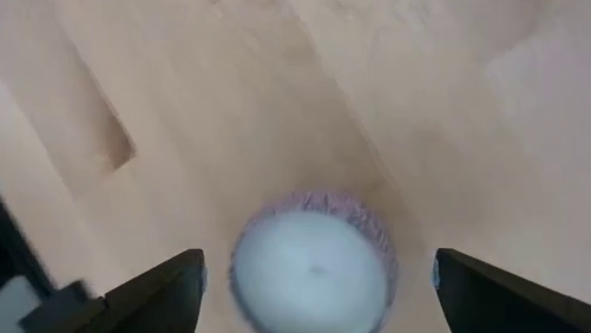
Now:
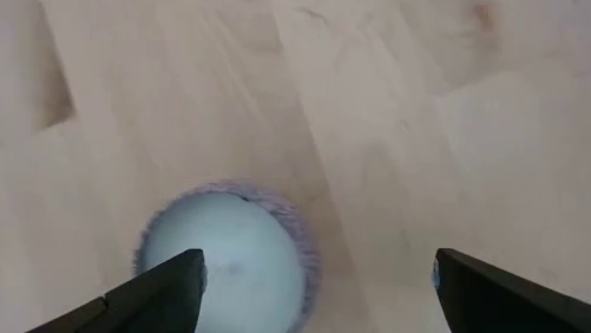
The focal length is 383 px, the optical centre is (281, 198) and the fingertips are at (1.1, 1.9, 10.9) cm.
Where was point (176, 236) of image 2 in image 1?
[259, 251]
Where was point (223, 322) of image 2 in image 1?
[314, 316]
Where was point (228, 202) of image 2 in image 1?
[304, 218]
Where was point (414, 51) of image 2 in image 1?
[454, 20]
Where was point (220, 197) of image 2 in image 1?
[296, 215]
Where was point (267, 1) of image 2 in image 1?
[289, 3]
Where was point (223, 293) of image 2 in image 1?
[308, 291]
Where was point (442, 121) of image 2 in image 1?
[494, 88]
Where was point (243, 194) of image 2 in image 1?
[318, 208]
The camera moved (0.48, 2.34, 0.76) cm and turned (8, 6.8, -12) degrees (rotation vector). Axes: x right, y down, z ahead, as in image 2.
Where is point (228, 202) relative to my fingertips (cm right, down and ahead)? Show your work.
Same point in image 1: (304, 218)
Lens distortion: small
With the camera's turn undone = (304, 218) rotated by (-8, -6.8, 12) degrees = (248, 272)
Shift in y = 272 − 202 = 70 px
Pixels from centre = 272 − 198 = 74 px
Depth = (focal length × move down − pixels from centre × move ahead) ÷ shift = (383 × 2.34 − 74 × 0.76) ÷ 70 = (896.22 − 56.24) ÷ 70 = 839.98 ÷ 70 = 12.0 cm
Right of the camera = (x − centre x) × depth ÷ focal length = (228 − 281) × 12.0 ÷ 383 = -1.7 cm
Down from the camera = (y − centre y) × depth ÷ focal length = (202 − 198) × 12.0 ÷ 383 = 0.1 cm
Offset = (right, down, depth) − fingertips = (-1.7, 0.1, 12.0) − (1.1, 1.9, 10.9) = (-2.8, -1.8, 1.1) cm
Between the fingers? no
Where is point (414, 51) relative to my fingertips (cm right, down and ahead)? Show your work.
Same point in image 1: (454, 20)
Lens distortion: small
With the camera's turn undone = (454, 20) rotated by (-8, -6.8, 12) degrees = (420, 119)
Shift in y = 119 − 51 = 68 px
Pixels from centre = 119 − 198 = -79 px
Depth = (focal length × move down − pixels from centre × move ahead) ÷ shift = (383 × 2.34 − (-79) × 0.76) ÷ 68 = (896.22 − (-60.04)) ÷ 68 = 956.26 ÷ 68 = 14.1 cm
Right of the camera = (x − centre x) × depth ÷ focal length = (414 − 281) × 14.1 ÷ 383 = 4.9 cm
Down from the camera = (y − centre y) × depth ÷ focal length = (51 − 198) × 14.1 ÷ 383 = -5.4 cm
Offset = (right, down, depth) − fingertips = (4.9, -5.4, 14.1) − (1.1, 1.9, 10.9) = (3.8, -7.3, 3.2) cm
Between the fingers? no
